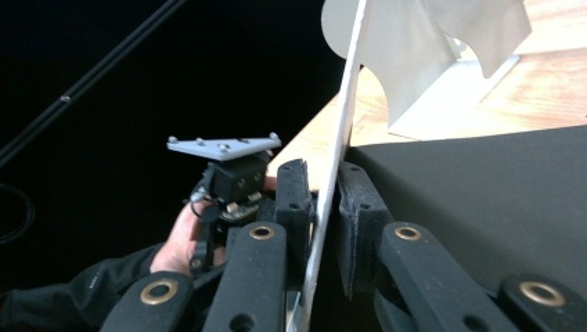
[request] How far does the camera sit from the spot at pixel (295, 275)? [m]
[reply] Maybe 0.08 m.
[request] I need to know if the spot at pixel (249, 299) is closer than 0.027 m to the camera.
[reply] nope
